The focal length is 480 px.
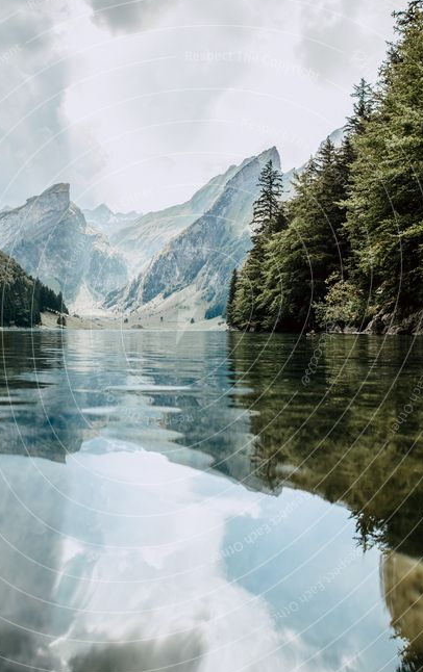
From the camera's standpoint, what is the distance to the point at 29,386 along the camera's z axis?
1040 centimetres

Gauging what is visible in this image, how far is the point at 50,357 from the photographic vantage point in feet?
68.3

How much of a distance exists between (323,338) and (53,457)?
31272mm

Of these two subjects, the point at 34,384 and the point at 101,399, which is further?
the point at 34,384

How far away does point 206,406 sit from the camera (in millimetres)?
8528

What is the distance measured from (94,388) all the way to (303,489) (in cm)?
719

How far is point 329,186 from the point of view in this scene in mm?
50476

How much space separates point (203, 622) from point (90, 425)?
451 cm

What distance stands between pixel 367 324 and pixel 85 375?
32.4 metres

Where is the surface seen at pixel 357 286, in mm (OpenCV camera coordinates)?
(12504, -4216, 41559)

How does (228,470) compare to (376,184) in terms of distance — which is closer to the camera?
(228,470)

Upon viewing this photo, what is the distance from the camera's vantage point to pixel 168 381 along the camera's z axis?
12464 mm

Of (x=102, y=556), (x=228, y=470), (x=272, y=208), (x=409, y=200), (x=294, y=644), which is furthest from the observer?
(x=272, y=208)

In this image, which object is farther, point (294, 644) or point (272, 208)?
point (272, 208)

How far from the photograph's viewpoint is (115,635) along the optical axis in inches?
100

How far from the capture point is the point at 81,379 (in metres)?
12.5

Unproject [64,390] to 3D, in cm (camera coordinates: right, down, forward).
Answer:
(-317, 118, 1004)

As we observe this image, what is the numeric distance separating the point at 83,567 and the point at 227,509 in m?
1.32

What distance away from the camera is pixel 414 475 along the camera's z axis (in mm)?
4484

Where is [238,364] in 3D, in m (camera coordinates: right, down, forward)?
(0.92, 1.02, 16.87)

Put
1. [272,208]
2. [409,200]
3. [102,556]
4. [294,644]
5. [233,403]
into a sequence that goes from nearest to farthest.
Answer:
1. [294,644]
2. [102,556]
3. [233,403]
4. [409,200]
5. [272,208]

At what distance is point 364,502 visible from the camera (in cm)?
400

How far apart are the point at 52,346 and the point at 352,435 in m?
28.6
